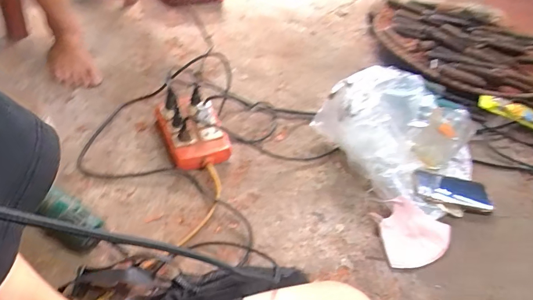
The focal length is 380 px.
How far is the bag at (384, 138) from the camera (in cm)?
75.0
